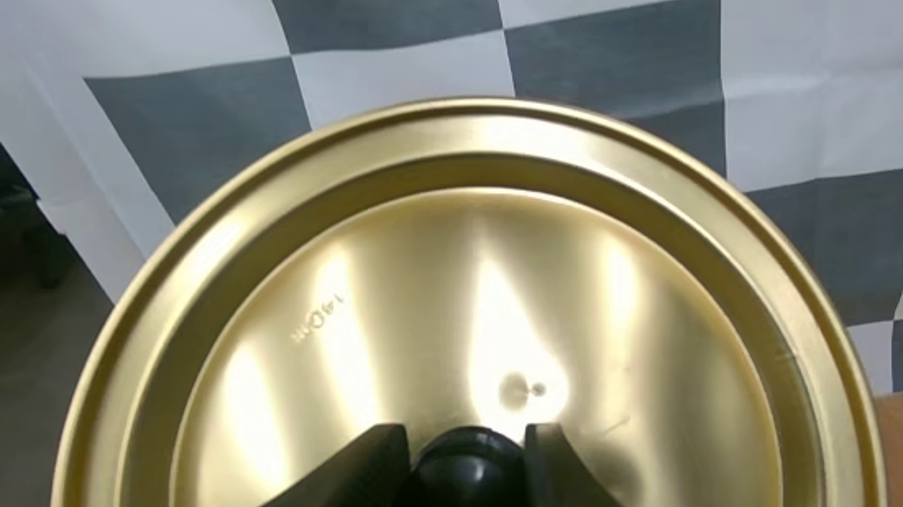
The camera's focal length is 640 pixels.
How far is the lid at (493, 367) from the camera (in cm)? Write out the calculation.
True size ~ 17.1 cm
Edge pixels: (106, 325), (870, 409)
Size in the image = sqrt((870 - 106)**2 + (409 - 325)**2) = 769 px
Distance from the camera = focal length * true size / size in the image = 640 * 17.1 / 769 = 14.2 cm
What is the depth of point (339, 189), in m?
0.152
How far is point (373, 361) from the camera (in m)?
0.152
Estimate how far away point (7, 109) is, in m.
0.449
